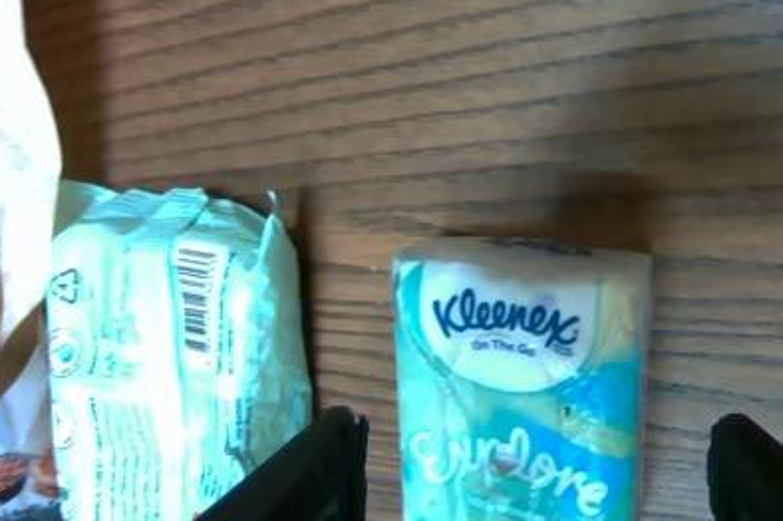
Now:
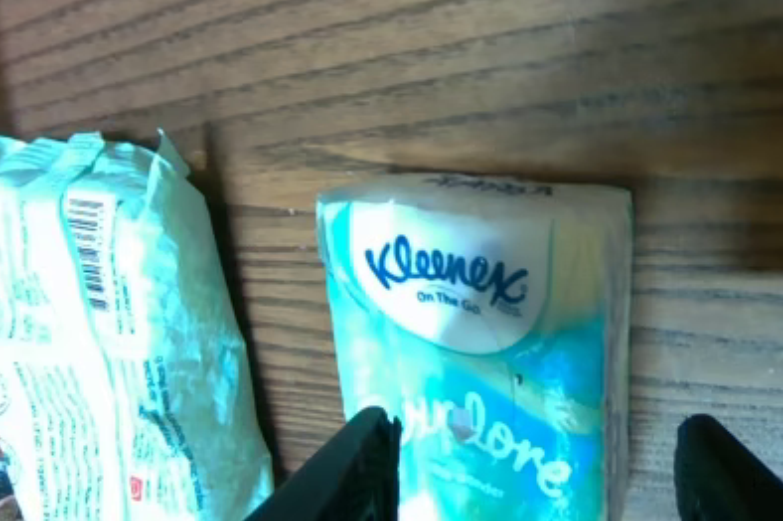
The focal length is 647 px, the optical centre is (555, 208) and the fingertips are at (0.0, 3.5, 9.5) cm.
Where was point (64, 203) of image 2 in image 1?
[174, 252]
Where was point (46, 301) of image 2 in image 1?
[136, 340]
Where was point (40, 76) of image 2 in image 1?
[143, 133]
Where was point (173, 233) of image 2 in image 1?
[275, 284]
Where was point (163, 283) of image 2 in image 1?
[262, 329]
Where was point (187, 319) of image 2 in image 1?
[275, 363]
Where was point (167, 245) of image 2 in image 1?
[270, 295]
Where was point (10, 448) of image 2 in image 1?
[70, 482]
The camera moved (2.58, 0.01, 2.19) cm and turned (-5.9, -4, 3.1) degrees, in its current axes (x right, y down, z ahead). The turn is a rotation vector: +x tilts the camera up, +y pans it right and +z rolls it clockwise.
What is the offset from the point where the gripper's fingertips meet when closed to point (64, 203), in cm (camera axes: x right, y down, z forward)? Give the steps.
Match in image 1: (174, 252)
Lens distortion: small
Without the rotation = (174, 252) rotated by (5.9, 4, -3.1) degrees = (235, 203)
Shift in x = 235 - 64 = 171 px
Pixels from centre = 235 - 555 = -320 px
Depth = (focal length * move right - pixels from centre * move ahead) / shift = (647 * 2.58 - (-320) * 2.19) / 171 = (1669.26 - (-700.8)) / 171 = 2370.06 / 171 = 13.9 cm
Right of the camera ≈ -10.7 cm
Down from the camera ≈ -0.1 cm
Offset = (right, down, depth) - fingertips = (-10.7, -0.1, 13.9) - (0.0, 3.5, 9.5) = (-10.7, -3.6, 4.4) cm
Is that point where the fingertips would close? no
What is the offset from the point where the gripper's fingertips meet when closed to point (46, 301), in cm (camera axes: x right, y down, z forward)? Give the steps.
Match in image 1: (136, 340)
Lens distortion: small
Without the rotation = (136, 340) rotated by (5.9, 4, -3.1) degrees = (209, 288)
Shift in x = 209 - 46 = 163 px
Pixels from centre = 209 - 555 = -346 px
Depth = (focal length * move right - pixels from centre * move ahead) / shift = (647 * 2.58 - (-346) * 2.19) / 163 = (1669.26 - (-757.74)) / 163 = 2427 / 163 = 14.9 cm
Right of the camera ≈ -11.9 cm
Down from the camera ≈ 2.2 cm
Offset = (right, down, depth) - fingertips = (-11.9, 2.2, 14.9) - (0.0, 3.5, 9.5) = (-11.9, -1.3, 5.4) cm
Is that point where the fingertips would close? no
